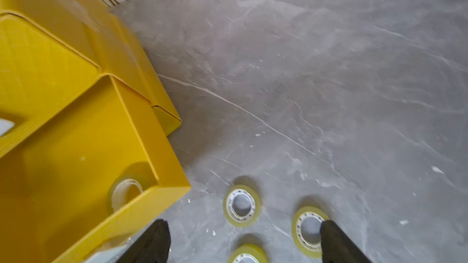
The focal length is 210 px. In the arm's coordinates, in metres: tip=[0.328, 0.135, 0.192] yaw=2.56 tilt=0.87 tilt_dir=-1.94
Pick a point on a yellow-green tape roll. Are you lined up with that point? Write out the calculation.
Yellow-green tape roll: pixel (249, 254)
Where the gripper would land if lowered vertically: (278, 213)
Offset right in the picture ~ -0.034 m
Offset up in the picture ~ -0.039 m
Picture right, in the arm's axes = (cos(yaw), sin(yaw)) = (cos(2.56), sin(2.56)) = (-0.836, 0.549)
Picture up, in the arm's axes = (-sin(yaw), cos(yaw)) = (-0.549, -0.836)
Move = offset right * picture right + offset up * picture up = -0.034 * (-0.836, 0.549) + (-0.039) * (-0.549, -0.836) = (0.050, 0.014) m
New position = tip + move = (0.328, 0.135) + (0.050, 0.014) = (0.378, 0.149) m
Length of the move = sqrt(0.050**2 + 0.014**2) = 0.052 m
Lined up (within 0.02 m)? 0.052 >= 0.02, so no
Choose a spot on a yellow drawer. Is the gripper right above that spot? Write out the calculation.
Yellow drawer: pixel (40, 217)
Where the gripper would land if lowered vertically: (278, 213)
Offset right in the picture ~ -0.267 m
Offset up in the picture ~ -0.006 m
Picture right, in the arm's axes = (cos(yaw), sin(yaw)) = (cos(2.56), sin(2.56)) = (-0.836, 0.549)
Picture up, in the arm's axes = (-sin(yaw), cos(yaw)) = (-0.549, -0.836)
Move = offset right * picture right + offset up * picture up = -0.267 * (-0.836, 0.549) + (-0.006) * (-0.549, -0.836) = (0.227, -0.142) m
New position = tip + move = (0.328, 0.135) + (0.227, -0.142) = (0.555, -0.007) m
Length of the move = sqrt(0.227**2 + (-0.142)**2) = 0.268 m
Lined up (within 0.02 m)? 0.268 >= 0.02, so no
